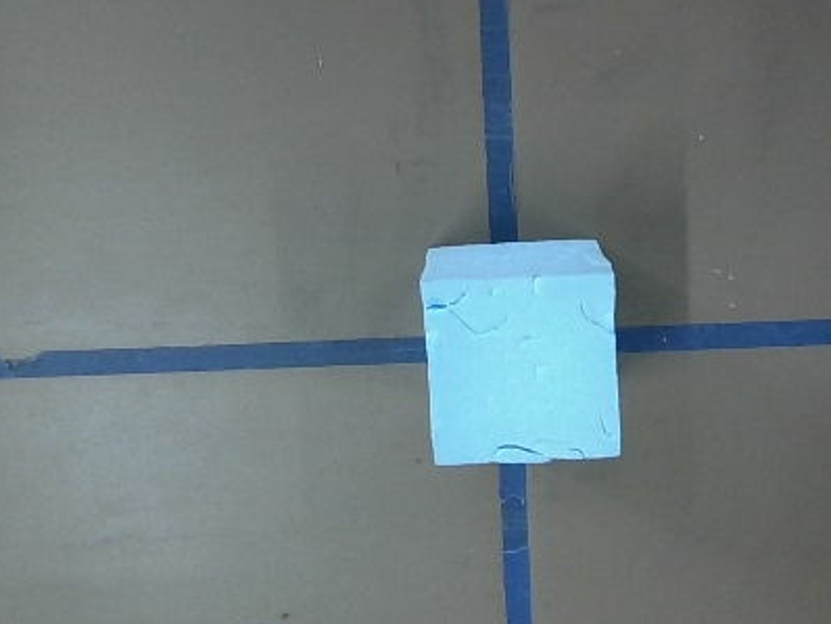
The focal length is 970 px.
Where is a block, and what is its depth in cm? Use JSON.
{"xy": [520, 316], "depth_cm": 29.6}
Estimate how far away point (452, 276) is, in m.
0.301
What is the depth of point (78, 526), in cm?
37.8
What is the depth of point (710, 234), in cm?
35.0
